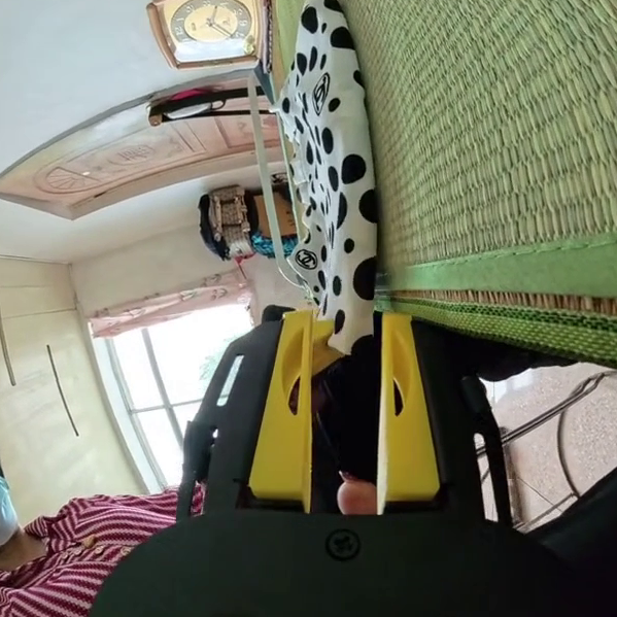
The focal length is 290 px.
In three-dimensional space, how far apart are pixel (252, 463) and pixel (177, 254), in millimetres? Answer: 2501
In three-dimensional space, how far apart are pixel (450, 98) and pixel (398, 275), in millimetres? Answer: 77
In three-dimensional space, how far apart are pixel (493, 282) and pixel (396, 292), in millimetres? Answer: 68
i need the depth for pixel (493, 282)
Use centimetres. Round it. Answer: 6
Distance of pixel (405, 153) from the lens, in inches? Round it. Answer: 4
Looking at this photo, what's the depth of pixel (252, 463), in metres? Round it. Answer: 0.06
